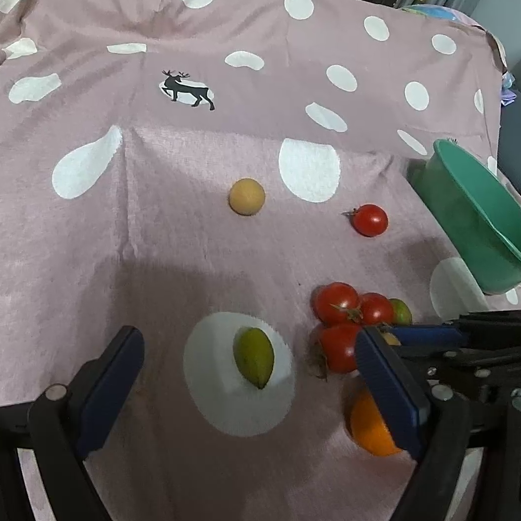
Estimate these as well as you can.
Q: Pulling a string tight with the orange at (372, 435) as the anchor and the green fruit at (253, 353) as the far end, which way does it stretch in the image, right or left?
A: left
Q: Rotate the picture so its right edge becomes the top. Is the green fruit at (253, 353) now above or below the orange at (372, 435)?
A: below
